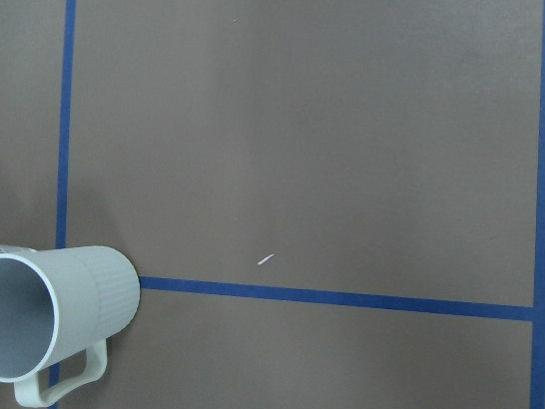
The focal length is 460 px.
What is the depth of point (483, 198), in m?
0.337
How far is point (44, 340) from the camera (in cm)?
35.2
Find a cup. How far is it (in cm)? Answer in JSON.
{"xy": [67, 298], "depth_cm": 30.4}
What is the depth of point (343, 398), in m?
0.351
